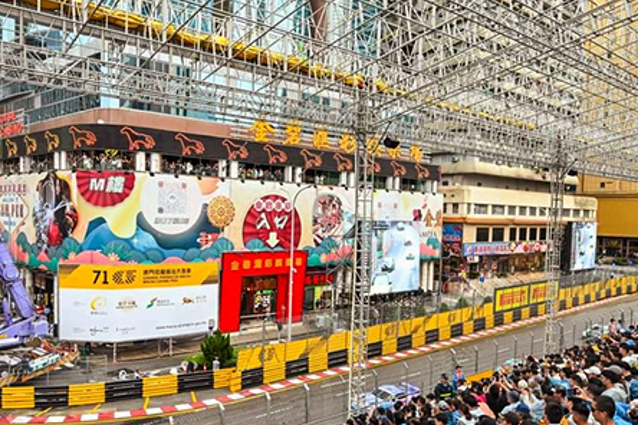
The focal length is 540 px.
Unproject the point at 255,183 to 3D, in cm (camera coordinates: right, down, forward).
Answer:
(-272, -117, 2232)

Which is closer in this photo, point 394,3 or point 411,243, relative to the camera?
point 394,3

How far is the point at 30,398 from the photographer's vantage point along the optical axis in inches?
539

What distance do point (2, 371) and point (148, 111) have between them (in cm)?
1195

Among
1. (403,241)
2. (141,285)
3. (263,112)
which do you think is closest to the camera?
(263,112)

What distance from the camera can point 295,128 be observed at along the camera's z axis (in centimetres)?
1805

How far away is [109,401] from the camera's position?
14.5 meters

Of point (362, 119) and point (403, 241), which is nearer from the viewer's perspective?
point (362, 119)

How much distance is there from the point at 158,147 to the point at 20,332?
25.6ft

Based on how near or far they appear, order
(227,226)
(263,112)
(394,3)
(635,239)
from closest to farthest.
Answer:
1. (394,3)
2. (263,112)
3. (227,226)
4. (635,239)

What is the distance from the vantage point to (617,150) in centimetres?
2627

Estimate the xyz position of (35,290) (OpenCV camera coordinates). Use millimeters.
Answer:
(-11785, 3267, 21546)

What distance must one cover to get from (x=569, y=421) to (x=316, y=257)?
1934 centimetres

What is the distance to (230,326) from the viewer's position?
66.7ft

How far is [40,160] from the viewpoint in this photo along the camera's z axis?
2106cm

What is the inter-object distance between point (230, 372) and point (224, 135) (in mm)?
10239

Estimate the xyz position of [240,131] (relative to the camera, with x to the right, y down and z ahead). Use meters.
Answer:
(-3.28, -3.29, 22.19)

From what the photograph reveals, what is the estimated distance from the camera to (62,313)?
1683 cm

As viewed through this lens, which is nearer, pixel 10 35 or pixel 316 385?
pixel 316 385

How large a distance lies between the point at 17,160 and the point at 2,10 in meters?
12.4

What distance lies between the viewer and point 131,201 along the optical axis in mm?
18564

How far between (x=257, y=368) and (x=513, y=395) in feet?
33.7

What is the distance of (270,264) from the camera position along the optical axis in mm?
22225
